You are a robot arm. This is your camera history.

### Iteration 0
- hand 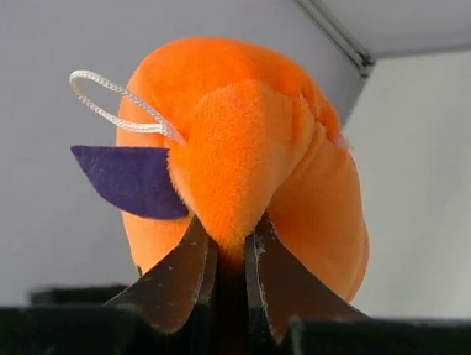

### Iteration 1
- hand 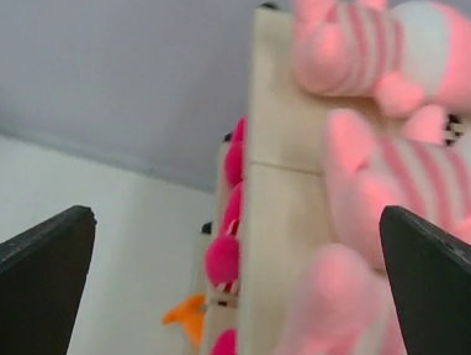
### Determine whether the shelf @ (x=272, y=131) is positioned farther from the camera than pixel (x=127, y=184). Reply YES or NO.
NO

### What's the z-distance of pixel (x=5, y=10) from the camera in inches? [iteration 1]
28.8

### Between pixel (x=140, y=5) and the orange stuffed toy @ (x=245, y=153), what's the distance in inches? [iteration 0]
26.5

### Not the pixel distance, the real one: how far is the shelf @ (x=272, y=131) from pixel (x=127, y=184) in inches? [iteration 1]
21.7

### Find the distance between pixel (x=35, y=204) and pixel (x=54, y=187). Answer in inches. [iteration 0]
1.4

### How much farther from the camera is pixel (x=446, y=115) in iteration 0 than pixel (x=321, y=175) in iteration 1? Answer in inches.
15.4

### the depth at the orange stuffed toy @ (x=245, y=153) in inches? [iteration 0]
4.8

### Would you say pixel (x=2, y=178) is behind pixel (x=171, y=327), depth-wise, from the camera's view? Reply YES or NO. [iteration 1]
YES

